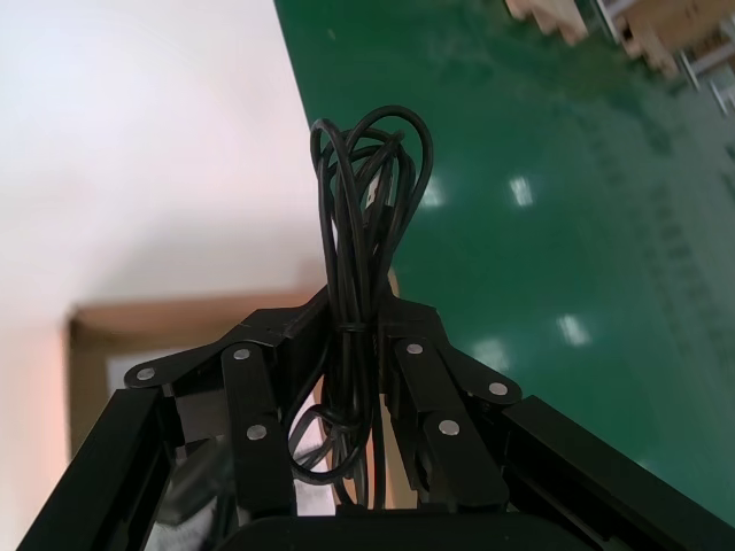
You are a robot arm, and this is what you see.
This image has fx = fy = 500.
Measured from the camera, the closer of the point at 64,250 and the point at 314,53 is the point at 64,250.
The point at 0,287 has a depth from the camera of 0.27 m.
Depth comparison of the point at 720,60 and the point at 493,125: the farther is the point at 720,60.
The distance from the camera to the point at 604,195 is 2.25 m.
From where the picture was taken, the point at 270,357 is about 0.11 m away.
